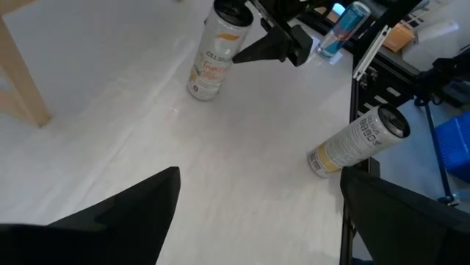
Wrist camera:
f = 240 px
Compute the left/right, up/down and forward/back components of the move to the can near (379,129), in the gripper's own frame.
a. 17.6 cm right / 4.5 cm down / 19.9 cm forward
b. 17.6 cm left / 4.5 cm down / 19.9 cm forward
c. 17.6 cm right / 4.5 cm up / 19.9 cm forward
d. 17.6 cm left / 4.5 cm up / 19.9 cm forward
a
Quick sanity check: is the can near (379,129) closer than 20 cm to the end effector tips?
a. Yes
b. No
b
